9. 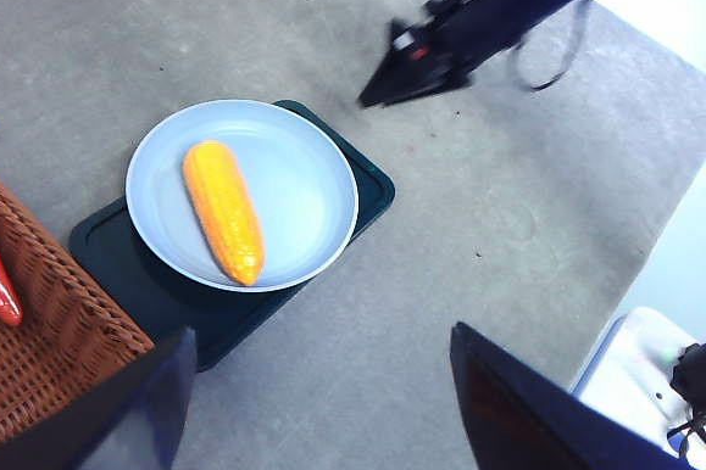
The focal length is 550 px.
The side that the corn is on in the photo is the left.
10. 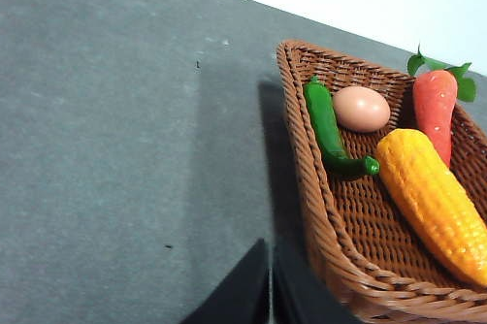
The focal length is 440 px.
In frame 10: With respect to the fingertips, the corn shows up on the right side of the frame.
